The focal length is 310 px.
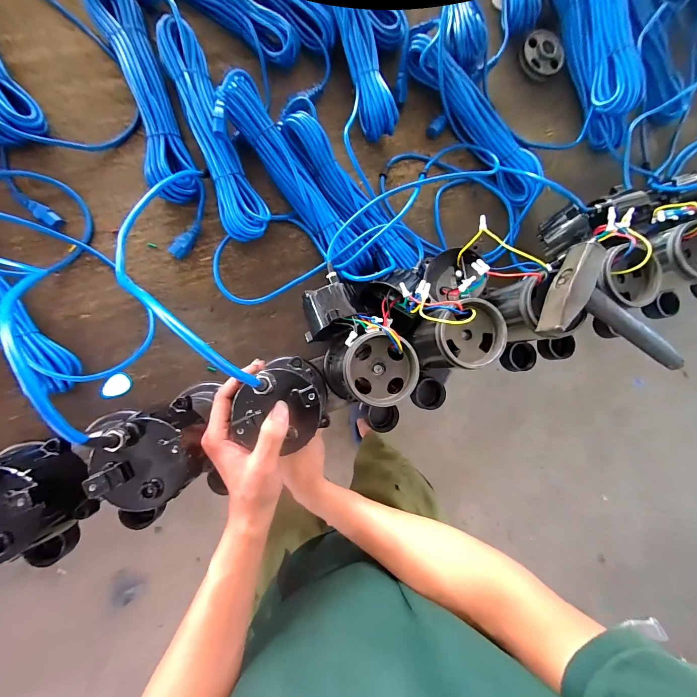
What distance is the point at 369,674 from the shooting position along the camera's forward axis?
0.804 feet

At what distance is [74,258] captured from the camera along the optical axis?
493 millimetres

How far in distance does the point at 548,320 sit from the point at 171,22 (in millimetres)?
716

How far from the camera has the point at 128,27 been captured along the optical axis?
489 millimetres

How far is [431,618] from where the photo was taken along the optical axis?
0.282m

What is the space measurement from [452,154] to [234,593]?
75.5cm

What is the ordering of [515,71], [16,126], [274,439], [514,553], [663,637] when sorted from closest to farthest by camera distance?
[274,439] < [16,126] < [515,71] < [514,553] < [663,637]

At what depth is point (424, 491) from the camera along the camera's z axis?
59.9cm

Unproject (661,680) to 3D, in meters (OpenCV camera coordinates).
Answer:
(0.194, 0.206, 0.193)

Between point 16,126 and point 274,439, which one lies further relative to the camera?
point 16,126

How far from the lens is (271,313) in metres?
0.540

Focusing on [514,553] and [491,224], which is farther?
[514,553]

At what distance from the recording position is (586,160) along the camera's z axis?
67.4cm

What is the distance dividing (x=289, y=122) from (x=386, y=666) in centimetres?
66.7

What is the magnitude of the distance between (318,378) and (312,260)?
0.213 metres

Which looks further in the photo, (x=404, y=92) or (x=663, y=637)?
(x=663, y=637)

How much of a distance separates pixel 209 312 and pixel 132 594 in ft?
4.518

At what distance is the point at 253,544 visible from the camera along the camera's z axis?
0.989 ft

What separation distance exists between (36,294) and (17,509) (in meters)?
0.373

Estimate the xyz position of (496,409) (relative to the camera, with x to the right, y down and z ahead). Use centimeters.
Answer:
(71.1, 29.1, 149.4)

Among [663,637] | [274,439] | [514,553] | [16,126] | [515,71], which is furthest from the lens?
[663,637]

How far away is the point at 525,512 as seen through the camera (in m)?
1.522

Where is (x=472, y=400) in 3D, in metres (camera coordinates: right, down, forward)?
(0.594, 0.248, 1.497)
